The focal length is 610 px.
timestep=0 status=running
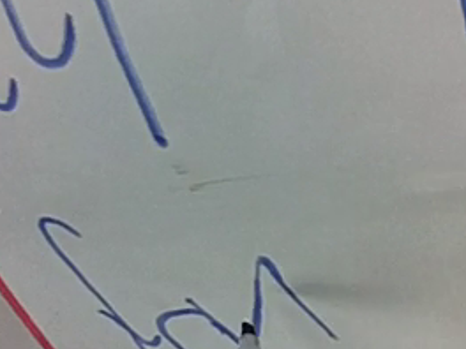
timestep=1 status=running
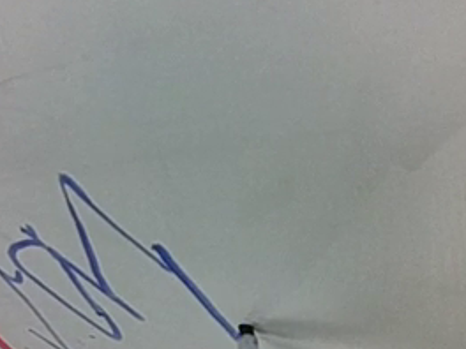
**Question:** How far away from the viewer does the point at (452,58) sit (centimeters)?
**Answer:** 7.5

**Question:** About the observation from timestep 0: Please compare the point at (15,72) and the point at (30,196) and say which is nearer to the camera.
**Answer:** point at (15,72)

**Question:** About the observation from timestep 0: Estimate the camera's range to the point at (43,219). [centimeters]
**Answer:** 18.3

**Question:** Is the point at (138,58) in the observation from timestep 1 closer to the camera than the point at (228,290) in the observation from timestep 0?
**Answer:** Yes.

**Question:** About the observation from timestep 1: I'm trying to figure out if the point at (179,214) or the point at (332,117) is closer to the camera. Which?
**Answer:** point at (332,117)

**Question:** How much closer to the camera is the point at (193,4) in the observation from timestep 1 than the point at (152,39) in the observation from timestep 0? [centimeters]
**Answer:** 4.2

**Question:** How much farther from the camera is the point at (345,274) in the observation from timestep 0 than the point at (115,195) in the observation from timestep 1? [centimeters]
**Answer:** 2.3

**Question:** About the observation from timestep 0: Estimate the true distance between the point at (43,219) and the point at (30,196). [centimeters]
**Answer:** 0.9

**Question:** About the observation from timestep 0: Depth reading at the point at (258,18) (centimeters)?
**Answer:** 11.5

